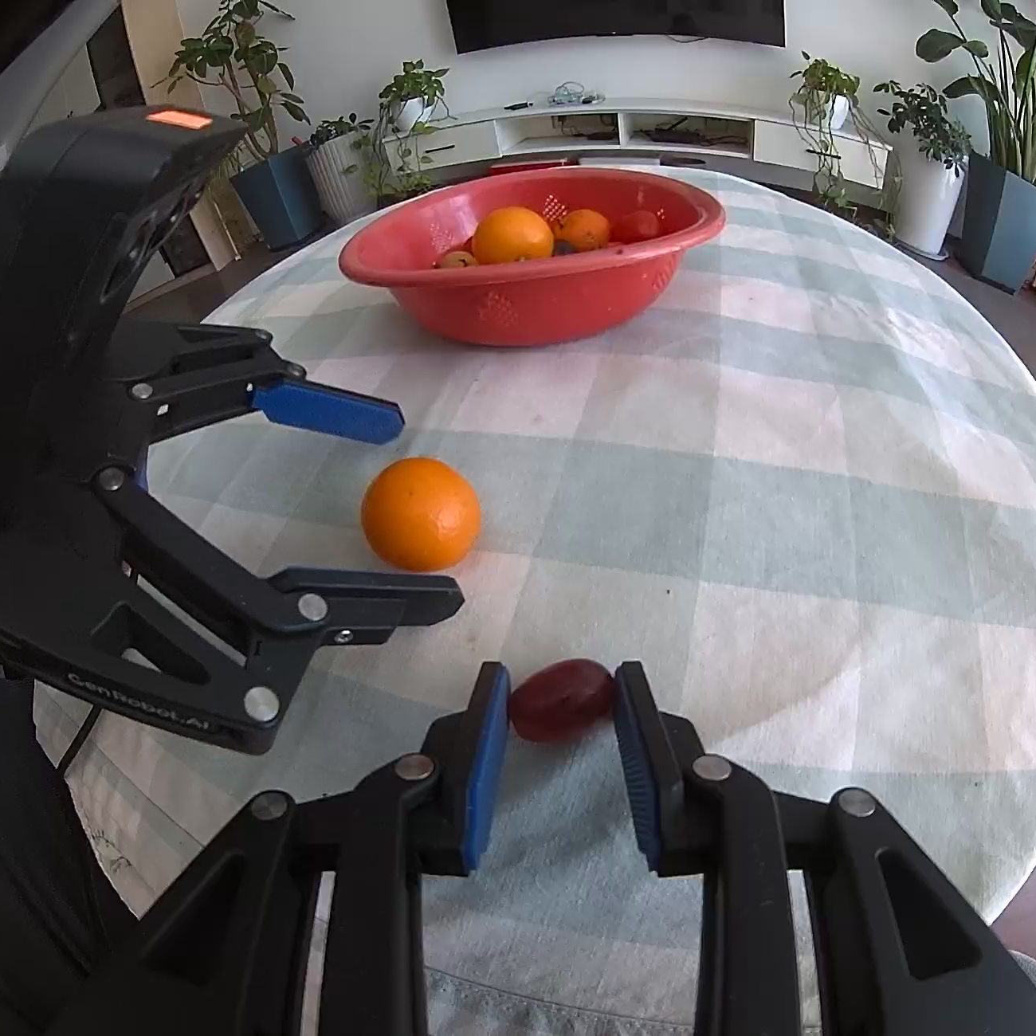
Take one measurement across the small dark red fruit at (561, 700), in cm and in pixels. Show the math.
True size ≈ 2.0 cm
Endpoints: (554, 663), (569, 741)
Apparent size = √((569 − 554)² + (741 − 663)²) = 79 px
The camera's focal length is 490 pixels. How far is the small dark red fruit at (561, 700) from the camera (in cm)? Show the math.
Distance from the camera = focal length × true size ÷ apparent size = 490 × 2.0 ÷ 79 = 12.4 cm
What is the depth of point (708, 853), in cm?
6.4
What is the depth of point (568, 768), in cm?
11.8
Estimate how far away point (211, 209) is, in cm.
176.7
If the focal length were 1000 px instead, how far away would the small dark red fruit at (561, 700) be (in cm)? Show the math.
Distance from the camera = focal length × true size ÷ apparent size = 1000 × 2.0 ÷ 79 = 25.3 cm
